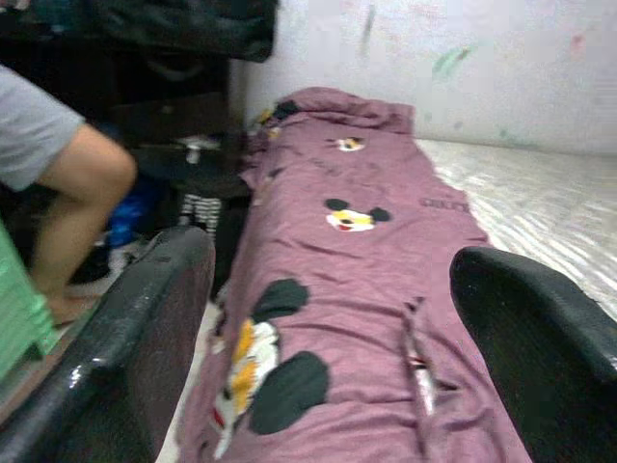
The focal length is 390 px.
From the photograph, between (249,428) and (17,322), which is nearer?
(249,428)

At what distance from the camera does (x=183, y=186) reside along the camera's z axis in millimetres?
1089

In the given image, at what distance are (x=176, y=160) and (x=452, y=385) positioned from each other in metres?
0.98

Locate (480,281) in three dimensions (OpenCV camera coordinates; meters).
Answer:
(0.039, 0.012, 0.089)

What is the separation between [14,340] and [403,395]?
0.79 metres

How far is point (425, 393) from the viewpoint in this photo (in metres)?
0.38

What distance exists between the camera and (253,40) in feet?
3.21

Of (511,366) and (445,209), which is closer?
(511,366)

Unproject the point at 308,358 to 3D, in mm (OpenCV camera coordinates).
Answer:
(-3, 146, 443)

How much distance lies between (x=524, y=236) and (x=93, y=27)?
1088 millimetres

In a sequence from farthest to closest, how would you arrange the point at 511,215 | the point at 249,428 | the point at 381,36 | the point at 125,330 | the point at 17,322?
the point at 381,36
the point at 511,215
the point at 17,322
the point at 249,428
the point at 125,330

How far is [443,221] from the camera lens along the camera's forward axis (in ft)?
2.65

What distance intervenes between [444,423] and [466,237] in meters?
0.49

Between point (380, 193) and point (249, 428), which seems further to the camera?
point (380, 193)

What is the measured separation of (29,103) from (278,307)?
582mm

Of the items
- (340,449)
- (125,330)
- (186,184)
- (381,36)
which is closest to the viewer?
(125,330)

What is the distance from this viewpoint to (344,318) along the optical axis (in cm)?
50.4

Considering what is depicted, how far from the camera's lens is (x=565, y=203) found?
1.03 m

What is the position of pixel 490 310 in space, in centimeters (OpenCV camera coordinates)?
(3.9, 1.8, 8.5)

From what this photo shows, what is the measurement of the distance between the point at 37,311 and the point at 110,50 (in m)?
0.64

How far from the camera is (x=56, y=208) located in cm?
83.4

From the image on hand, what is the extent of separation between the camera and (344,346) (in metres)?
0.46

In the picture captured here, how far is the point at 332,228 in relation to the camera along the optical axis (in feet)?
2.43
